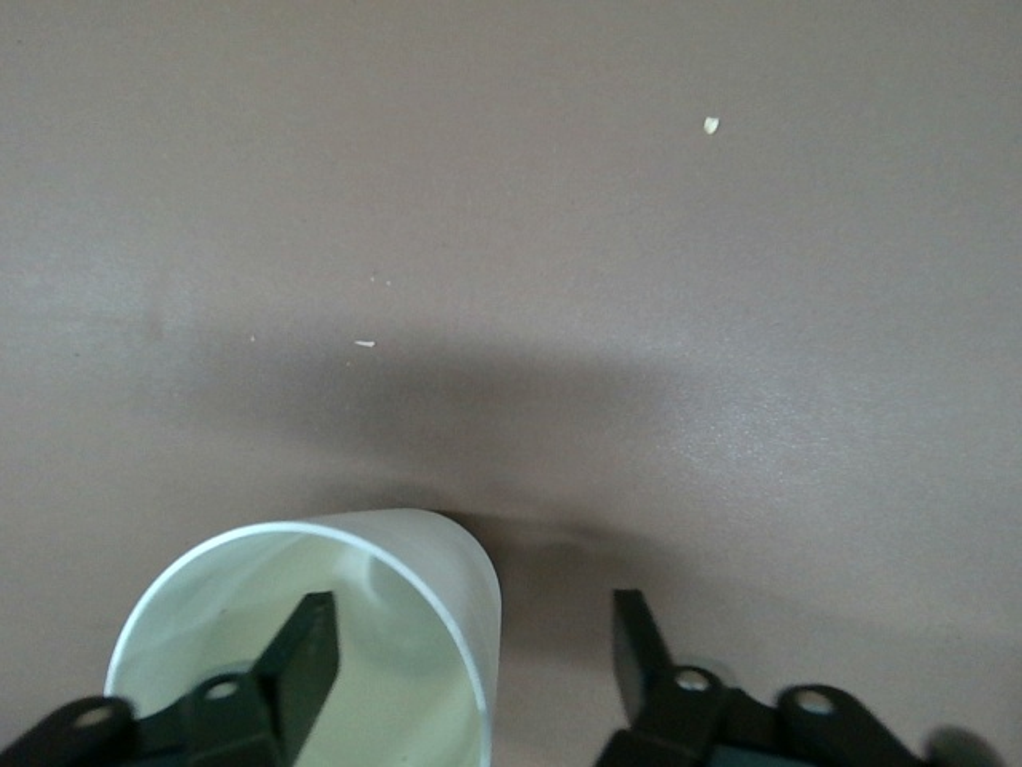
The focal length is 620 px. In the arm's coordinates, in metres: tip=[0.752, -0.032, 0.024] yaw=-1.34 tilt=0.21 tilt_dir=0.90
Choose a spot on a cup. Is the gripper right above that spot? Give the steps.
Cup: pixel (444, 614)
Going straight down, the gripper lands at: (481, 598)
Error right in the picture ≈ 0.005 m, after correcting for the viewing angle (in raw pixels, the point is left of the landing spot)
Error up in the picture ≈ 0.015 m, after correcting for the viewing angle (in raw pixels, the point is below the landing spot)
Picture right, in the arm's axes = (cos(yaw), sin(yaw)) = (cos(-1.34), sin(-1.34)) = (0.229, -0.973)
Picture up, in the arm's axes = (-sin(yaw), cos(yaw)) = (0.973, 0.229)
Move = error right × picture right + error up × picture up = 0.005 × (0.229, -0.973) + 0.015 × (0.973, 0.229) = (0.016, -0.001) m
Target = tip + move = (0.752, -0.032) + (0.016, -0.001) = (0.768, -0.033) m
Distance to move = √(0.016² + (-0.001)²) = 0.016 m
Lined up (within 0.02 m)? 0.016 < 0.02, so yes
